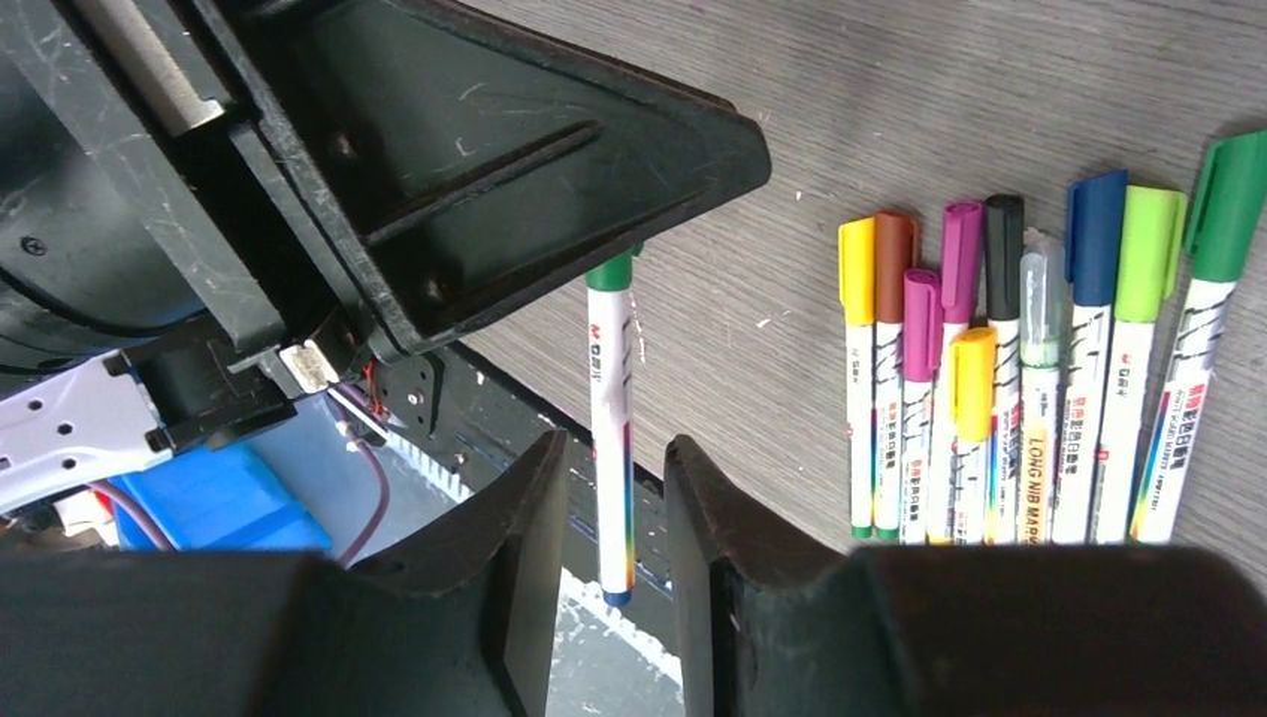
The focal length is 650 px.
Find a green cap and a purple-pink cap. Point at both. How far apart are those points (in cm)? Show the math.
Green cap: pixel (1154, 205), depth ≈ 18.6 cm
Purple-pink cap: pixel (921, 284), depth ≈ 22.8 cm
Difference across the image ≈ 5.2 cm
Depth difference = 22.8 - 18.6 = 4.2 cm
Distance = √(difference across the image² + depth difference²) = √(5.2² + 4.2²) = 6.7 cm
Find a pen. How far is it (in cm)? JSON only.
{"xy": [1228, 197], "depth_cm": 17.7}
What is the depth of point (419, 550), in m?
0.079
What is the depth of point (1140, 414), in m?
0.209
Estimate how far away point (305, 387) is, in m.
0.110
